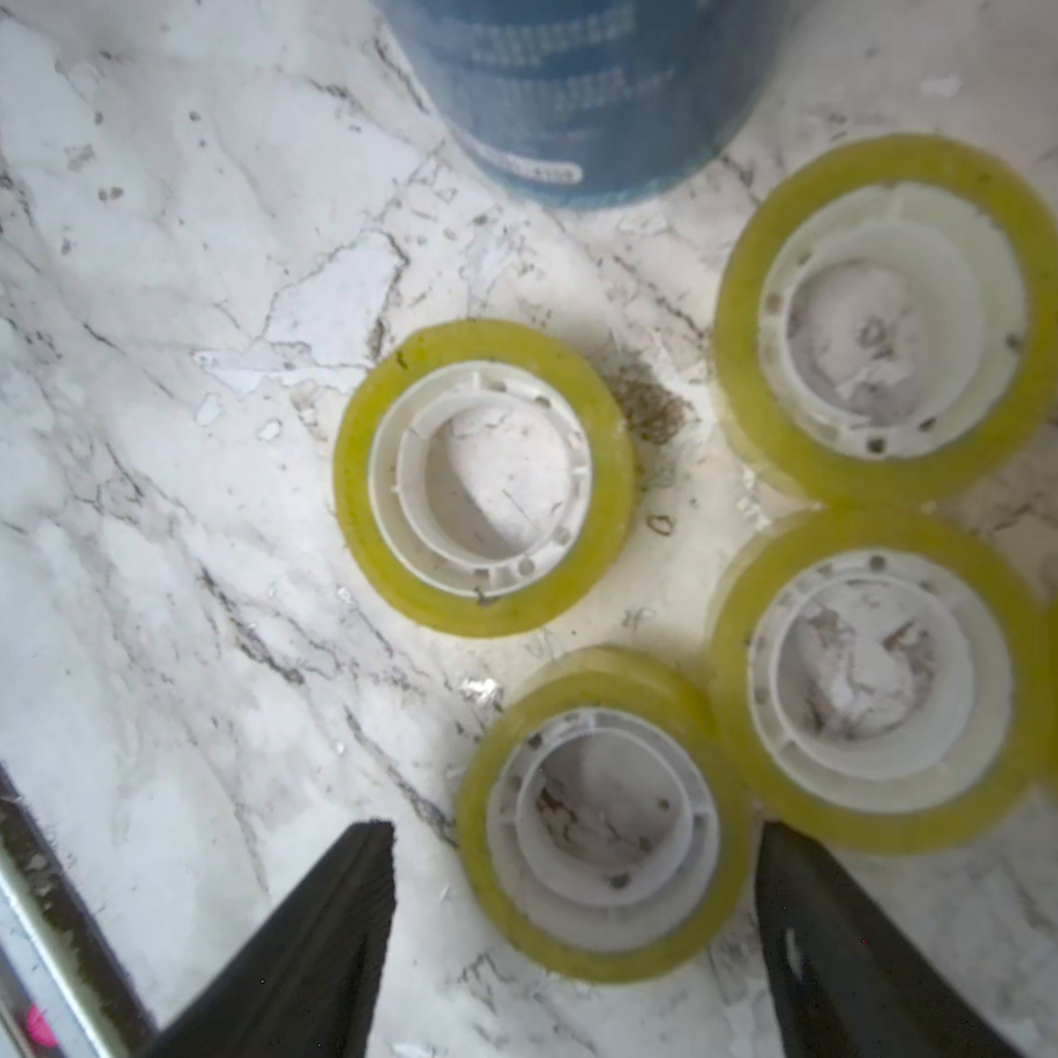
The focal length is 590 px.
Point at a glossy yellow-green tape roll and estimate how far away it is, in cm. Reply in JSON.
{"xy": [604, 813], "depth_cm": 10.7}
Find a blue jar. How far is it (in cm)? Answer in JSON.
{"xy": [592, 97], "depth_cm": 7.7}
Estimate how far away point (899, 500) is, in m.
0.086
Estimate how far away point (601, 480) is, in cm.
9.0
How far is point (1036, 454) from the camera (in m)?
0.094
